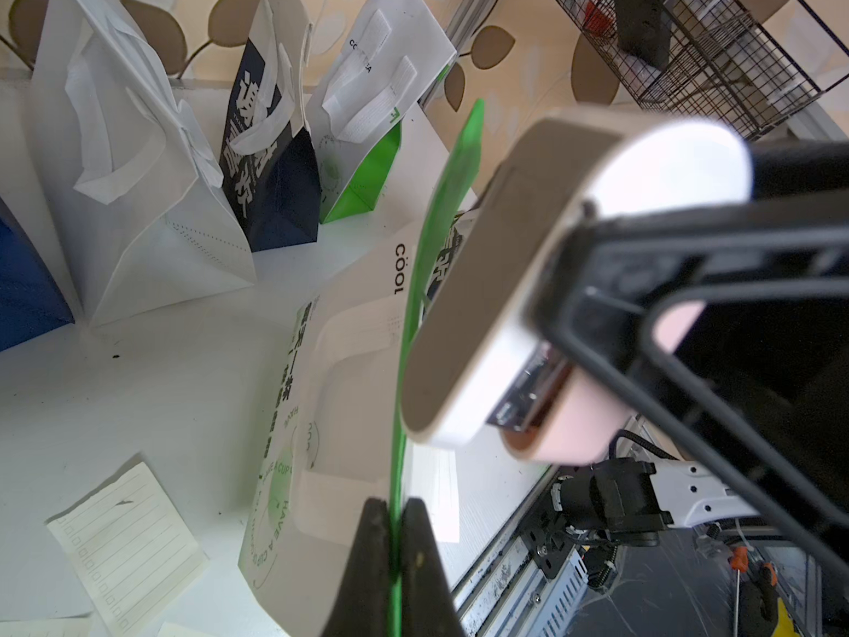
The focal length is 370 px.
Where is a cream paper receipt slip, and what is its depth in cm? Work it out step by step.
Location: (128, 542)
Opposite edges: (93, 494), (166, 605)
Size in the image = √((166 - 93)² + (605 - 494)²) = 133 px
Real size ≈ 10.1 cm
Depth = focal length · real size / size in the image = 370 · 10.1 / 133 = 28.1 cm
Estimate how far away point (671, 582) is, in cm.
56.1
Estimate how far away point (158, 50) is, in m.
0.492
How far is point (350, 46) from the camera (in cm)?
43.2
